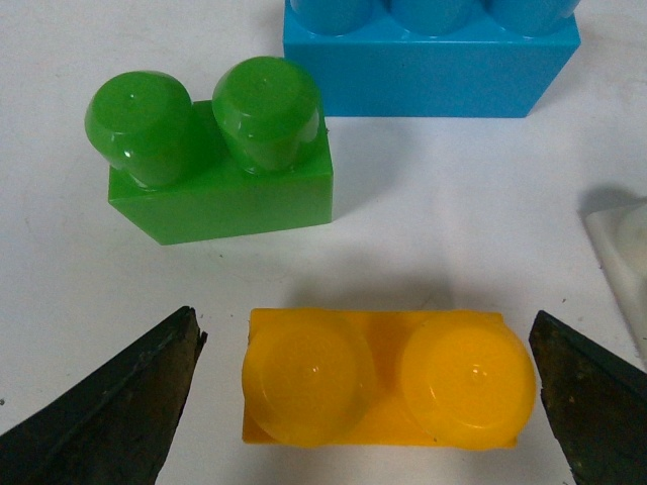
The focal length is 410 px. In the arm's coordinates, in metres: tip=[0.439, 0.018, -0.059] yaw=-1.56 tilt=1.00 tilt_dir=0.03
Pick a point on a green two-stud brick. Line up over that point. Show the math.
Green two-stud brick: at (218, 152)
Spot straight below the gripper: (363, 321)
Gap right in the picture ≈ -0.040 m
Gap up in the picture ≈ 0.043 m
Picture right, in the arm's axes = (cos(yaw), sin(yaw)) = (cos(-1.56), sin(-1.56)) = (0.011, -1.000)
Picture up, in the arm's axes = (-sin(yaw), cos(yaw)) = (1.000, 0.011)
Move = gap right × picture right + gap up × picture up = -0.040 × (0.011, -1.000) + 0.043 × (1.000, 0.011) = (0.043, 0.040) m
New position = tip + move = (0.439, 0.018) + (0.043, 0.040) = (0.482, 0.058) m
Length of the move = √(0.043² + 0.040²) = 0.059 m
Lined up before moving (within 0.02 m)? 0.059 ≥ 0.02, so no
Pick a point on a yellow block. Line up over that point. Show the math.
Yellow block: at (384, 380)
Spot straight below the gripper: (363, 321)
Gap right in the picture ≈ 0.004 m
Gap up in the picture ≈ -0.016 m
Picture right, in the arm's axes = (cos(yaw), sin(yaw)) = (cos(-1.56), sin(-1.56)) = (0.011, -1.000)
Picture up, in the arm's axes = (-sin(yaw), cos(yaw)) = (1.000, 0.011)
Move = gap right × picture right + gap up × picture up = 0.004 × (0.011, -1.000) + (-0.016) × (1.000, 0.011) = (-0.016, -0.004) m
New position = tip + move = (0.439, 0.018) + (-0.016, -0.004) = (0.423, 0.014) m
Length of the move = √((-0.016)² + (-0.004)²) = 0.016 m
Lined up before moving (within 0.02 m)? 0.016 < 0.02, so yes
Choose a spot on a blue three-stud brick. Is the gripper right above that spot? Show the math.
Blue three-stud brick: at (434, 51)
Spot straight below the gripper: (363, 321)
Gap right in the picture ≈ 0.025 m
Gap up in the picture ≈ 0.087 m
Picture right, in the arm's axes = (cos(yaw), sin(yaw)) = (cos(-1.56), sin(-1.56)) = (0.011, -1.000)
Picture up, in the arm's axes = (-sin(yaw), cos(yaw)) = (1.000, 0.011)
Move = gap right × picture right + gap up × picture up = 0.025 × (0.011, -1.000) + 0.087 × (1.000, 0.011) = (0.087, -0.024) m
New position = tip + move = (0.439, 0.018) + (0.087, -0.024) = (0.526, -0.006) m
Length of the move = √(0.087² + (-0.024)²) = 0.090 m
Lined up (within 0.02 m)? 0.090 ≥ 0.02, so no
